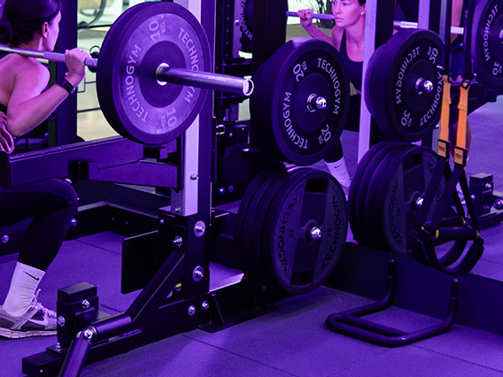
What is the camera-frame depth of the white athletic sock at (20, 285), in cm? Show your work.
Opposite edges: (31, 266), (13, 316)
Physical span across the view ≈ 18.2 cm
Span in pixels = √((31 - 13)² + (316 - 266)²) = 53 px
Focal length ≈ 1030 px
Distance from the camera = focal length × physical span / span in pixels = 1030 × 18.2 / 53 = 353.7 cm
